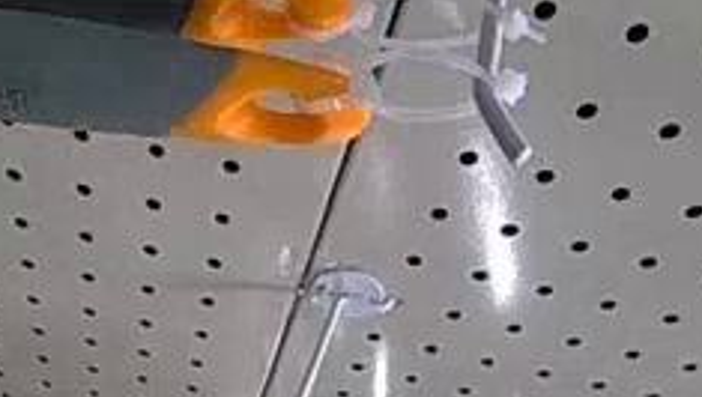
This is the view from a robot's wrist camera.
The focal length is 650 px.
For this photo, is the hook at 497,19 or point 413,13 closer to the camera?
It looks like the hook at 497,19 is nearer.
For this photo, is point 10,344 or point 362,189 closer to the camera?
It looks like point 362,189 is nearer.
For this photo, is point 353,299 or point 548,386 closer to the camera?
It looks like point 353,299 is nearer.
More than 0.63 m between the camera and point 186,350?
no
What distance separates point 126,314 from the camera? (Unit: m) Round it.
Depth: 0.31 m.
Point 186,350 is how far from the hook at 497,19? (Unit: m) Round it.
My estimate is 0.26 m.
